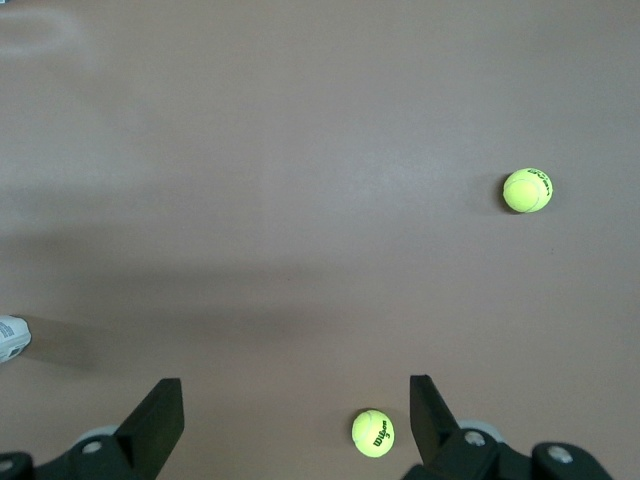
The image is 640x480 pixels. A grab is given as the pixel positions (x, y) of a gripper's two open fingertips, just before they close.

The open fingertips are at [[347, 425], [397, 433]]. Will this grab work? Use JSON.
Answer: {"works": true}

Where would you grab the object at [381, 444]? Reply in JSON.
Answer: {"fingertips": [[346, 434], [398, 426]]}

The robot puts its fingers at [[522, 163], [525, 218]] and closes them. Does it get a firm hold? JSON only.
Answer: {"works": true}

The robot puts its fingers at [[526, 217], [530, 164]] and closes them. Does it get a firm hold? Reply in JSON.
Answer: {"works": true}

